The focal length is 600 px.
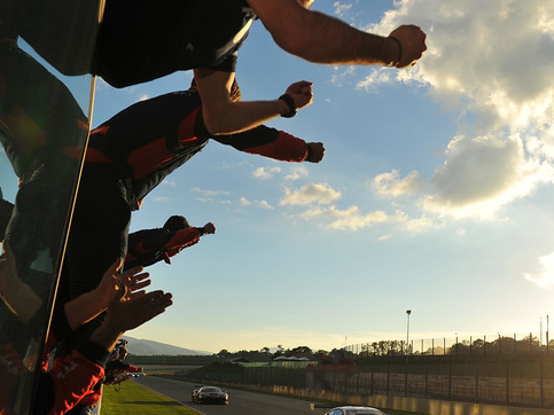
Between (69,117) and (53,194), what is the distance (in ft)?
0.63

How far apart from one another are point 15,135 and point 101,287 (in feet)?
2.41

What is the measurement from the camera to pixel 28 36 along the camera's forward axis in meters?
1.26

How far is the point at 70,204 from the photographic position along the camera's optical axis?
1676 mm

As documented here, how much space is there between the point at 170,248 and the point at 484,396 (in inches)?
1565

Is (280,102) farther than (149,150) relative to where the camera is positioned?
No

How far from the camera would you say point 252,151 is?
2.44 metres

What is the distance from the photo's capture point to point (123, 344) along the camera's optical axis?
560 cm

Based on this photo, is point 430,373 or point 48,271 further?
point 430,373

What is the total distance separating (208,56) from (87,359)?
106 centimetres

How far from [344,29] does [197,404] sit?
143 feet

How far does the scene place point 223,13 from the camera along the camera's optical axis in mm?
1474

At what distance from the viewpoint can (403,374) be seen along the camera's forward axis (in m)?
46.9

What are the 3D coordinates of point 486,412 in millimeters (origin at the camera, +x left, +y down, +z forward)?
(-11070, 10813, 30278)

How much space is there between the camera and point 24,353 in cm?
160

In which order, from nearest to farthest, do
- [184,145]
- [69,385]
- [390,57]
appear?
[390,57]
[69,385]
[184,145]

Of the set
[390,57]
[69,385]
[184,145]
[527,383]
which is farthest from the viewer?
[527,383]

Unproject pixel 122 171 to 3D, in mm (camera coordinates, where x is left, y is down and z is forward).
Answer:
(583, -137, 2353)

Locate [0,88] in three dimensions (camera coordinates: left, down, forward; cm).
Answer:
(51, -22, 119)

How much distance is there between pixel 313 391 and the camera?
58273mm

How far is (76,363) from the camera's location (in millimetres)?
1992

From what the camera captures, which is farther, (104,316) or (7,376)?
(104,316)

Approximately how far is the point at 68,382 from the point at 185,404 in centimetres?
4158
